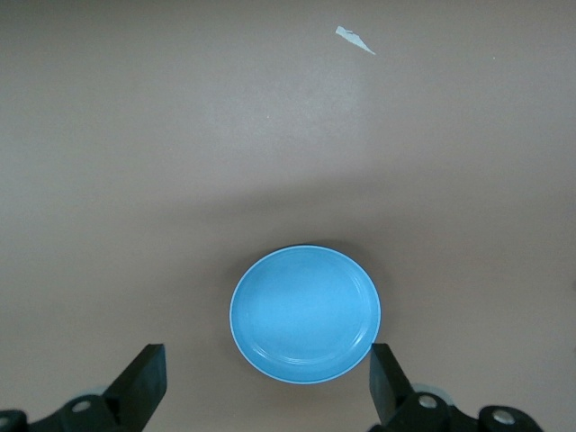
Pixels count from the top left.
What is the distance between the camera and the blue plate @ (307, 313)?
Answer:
48.0 cm.
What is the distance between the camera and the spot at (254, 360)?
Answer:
47.4 cm.
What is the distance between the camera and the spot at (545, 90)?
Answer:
43.0 cm.
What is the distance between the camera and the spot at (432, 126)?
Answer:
43.8 cm.
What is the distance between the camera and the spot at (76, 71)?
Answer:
42.3 cm.
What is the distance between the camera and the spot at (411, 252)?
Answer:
47.0 cm.
